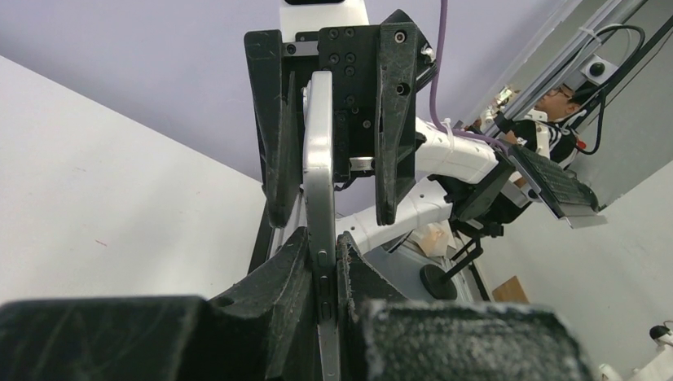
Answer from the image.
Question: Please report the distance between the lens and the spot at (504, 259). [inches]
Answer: 111.7 in

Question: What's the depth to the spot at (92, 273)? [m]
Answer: 0.453 m

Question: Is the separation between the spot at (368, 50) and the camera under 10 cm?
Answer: no

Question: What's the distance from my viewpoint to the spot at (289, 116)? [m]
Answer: 0.209 m

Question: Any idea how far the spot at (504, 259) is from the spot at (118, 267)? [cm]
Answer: 292.2 cm

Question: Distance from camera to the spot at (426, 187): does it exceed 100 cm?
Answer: no

